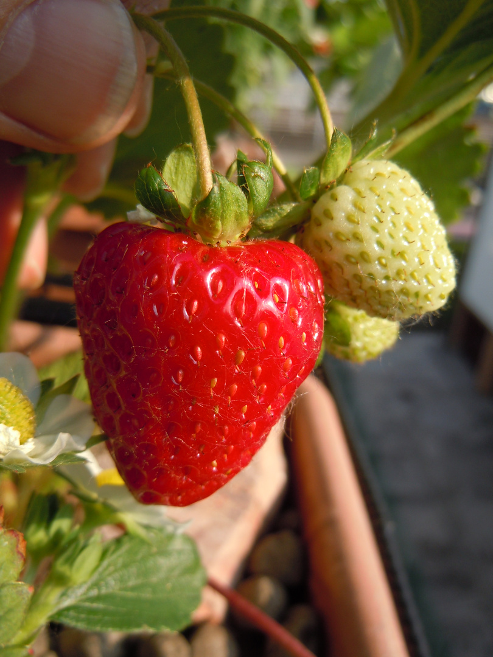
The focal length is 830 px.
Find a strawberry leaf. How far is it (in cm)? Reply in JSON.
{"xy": [137, 586], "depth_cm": 14.0}
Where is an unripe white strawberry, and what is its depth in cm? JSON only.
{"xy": [380, 243], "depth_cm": 11.3}
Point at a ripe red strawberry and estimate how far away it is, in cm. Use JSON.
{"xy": [192, 351], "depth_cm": 10.5}
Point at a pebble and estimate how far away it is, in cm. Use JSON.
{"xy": [279, 557], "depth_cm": 22.6}
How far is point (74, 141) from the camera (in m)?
0.140
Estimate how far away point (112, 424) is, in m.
0.111
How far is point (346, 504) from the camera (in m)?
0.220
